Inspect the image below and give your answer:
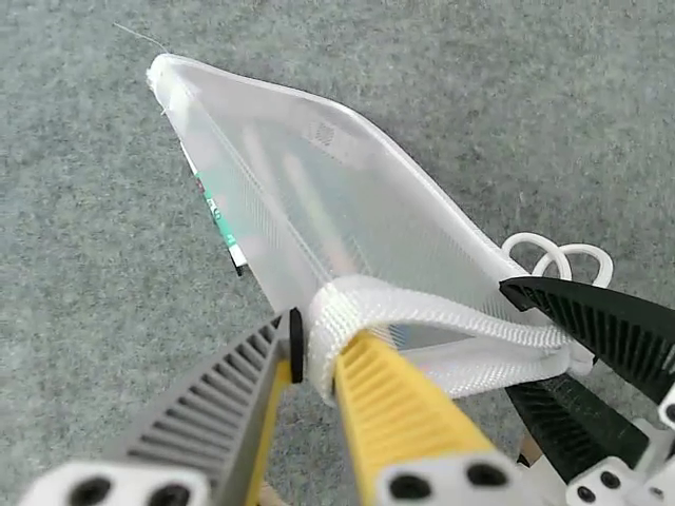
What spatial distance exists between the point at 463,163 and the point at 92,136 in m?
0.240

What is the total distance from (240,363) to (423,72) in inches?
11.19

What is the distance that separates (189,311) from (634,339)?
0.744 ft

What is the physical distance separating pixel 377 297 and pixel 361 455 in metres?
0.046

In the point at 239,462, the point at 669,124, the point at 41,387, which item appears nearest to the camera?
the point at 239,462

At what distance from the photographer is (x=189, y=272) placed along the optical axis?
29.2 cm

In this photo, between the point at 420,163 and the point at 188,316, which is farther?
the point at 420,163

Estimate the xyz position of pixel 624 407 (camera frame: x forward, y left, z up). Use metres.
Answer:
(0.338, -0.210, -0.112)

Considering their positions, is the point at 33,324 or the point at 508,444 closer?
the point at 33,324

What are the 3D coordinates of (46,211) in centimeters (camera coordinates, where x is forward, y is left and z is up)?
(28.1, 16.3, 2.2)

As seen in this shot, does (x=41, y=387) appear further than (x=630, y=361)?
Yes

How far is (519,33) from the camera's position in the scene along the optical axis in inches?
13.82

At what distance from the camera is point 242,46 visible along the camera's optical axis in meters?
0.313

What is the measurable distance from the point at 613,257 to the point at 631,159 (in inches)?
2.99

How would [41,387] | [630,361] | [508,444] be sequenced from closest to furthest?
[630,361]
[41,387]
[508,444]

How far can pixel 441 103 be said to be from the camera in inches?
13.16

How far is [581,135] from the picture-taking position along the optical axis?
35.1 cm

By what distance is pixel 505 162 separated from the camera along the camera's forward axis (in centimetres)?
33.8

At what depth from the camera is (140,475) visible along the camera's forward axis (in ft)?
0.239

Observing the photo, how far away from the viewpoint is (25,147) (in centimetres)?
28.3

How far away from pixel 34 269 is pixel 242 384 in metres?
0.232

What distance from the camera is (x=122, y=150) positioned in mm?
293

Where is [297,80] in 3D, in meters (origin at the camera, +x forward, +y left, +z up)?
(0.318, 0.019, 0.111)
